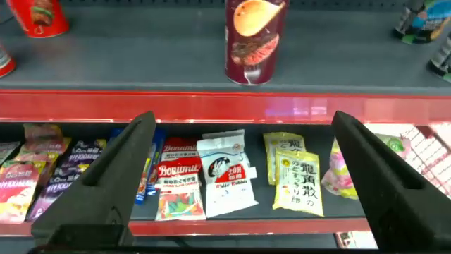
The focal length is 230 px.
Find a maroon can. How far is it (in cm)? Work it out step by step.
Location: (255, 39)
Edge pixels: (227, 42), (279, 42)
Apparent span = 279 - 227 = 52 px
Actual span: about 6.0 cm
Distance from the camera = focal length * actual span / apparent span = 230 * 6.0 / 52 = 26.5 cm
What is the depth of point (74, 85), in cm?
29.0
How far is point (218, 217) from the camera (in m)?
0.594
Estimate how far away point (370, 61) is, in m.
0.350
